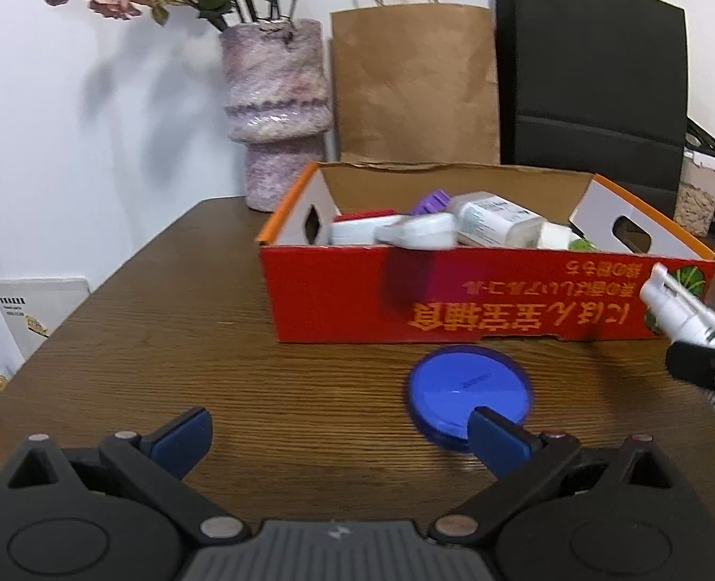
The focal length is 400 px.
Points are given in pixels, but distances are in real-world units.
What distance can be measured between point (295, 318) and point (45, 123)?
27.92 inches

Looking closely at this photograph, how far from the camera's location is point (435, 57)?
1.362 ft

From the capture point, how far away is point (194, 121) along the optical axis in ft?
1.768

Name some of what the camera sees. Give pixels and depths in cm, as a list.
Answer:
- blue round lid [470,396]: 18.8 cm
- purple vase [279,114]: 41.2 cm
- red cardboard box [343,302]: 23.4 cm
- black paper bag [591,66]: 35.4 cm
- brown paper bag [413,77]: 43.0 cm

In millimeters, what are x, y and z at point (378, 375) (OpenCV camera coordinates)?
(12, 49, 228)

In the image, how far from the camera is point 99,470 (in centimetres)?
7.4

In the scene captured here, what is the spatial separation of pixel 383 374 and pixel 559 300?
0.119m

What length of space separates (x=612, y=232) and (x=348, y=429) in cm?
33.0

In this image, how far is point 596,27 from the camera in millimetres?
329

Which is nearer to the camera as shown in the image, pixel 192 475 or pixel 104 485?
pixel 104 485

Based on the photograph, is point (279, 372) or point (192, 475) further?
point (279, 372)

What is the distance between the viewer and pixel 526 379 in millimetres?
195

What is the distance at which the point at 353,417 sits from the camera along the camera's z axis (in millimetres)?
200

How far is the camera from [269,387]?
0.221 metres

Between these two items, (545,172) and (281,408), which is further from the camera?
(545,172)

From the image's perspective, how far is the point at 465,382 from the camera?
0.647 ft

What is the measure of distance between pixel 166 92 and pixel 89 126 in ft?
0.577

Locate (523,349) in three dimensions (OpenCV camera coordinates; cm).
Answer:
(10.7, 3.7, 24.1)
